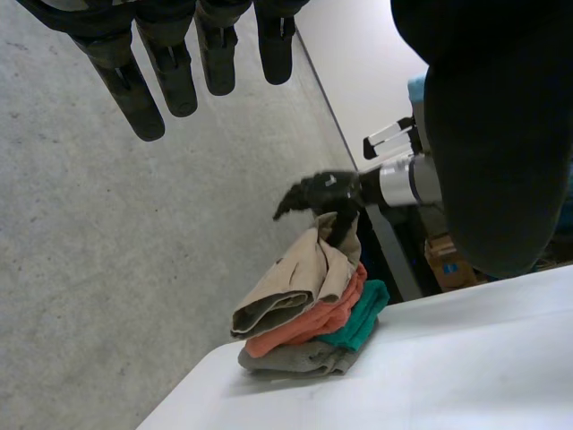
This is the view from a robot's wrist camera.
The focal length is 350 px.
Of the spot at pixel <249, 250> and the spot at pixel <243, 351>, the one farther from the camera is the spot at pixel <249, 250>.
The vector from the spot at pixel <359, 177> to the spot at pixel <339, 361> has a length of 28.6cm.
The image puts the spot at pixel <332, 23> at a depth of 243.2cm.
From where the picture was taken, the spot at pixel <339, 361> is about 54.4cm away.
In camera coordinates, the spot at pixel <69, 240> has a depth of 69.1cm.
